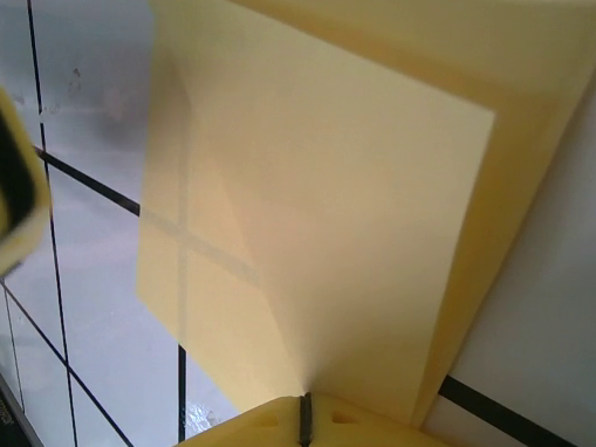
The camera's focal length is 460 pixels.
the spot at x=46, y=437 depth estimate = 28.0 centimetres
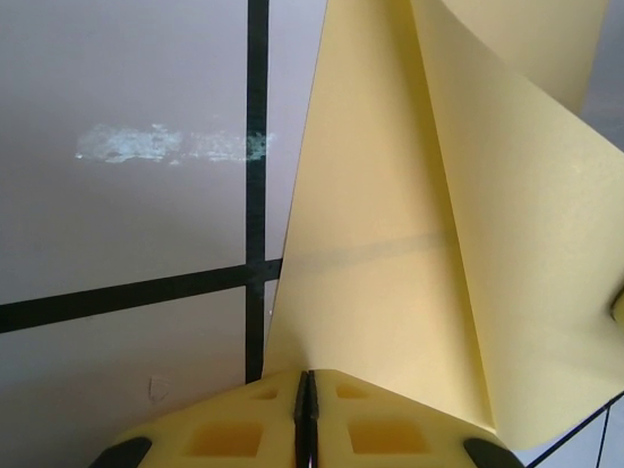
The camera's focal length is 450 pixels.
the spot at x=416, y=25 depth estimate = 9.2 centimetres
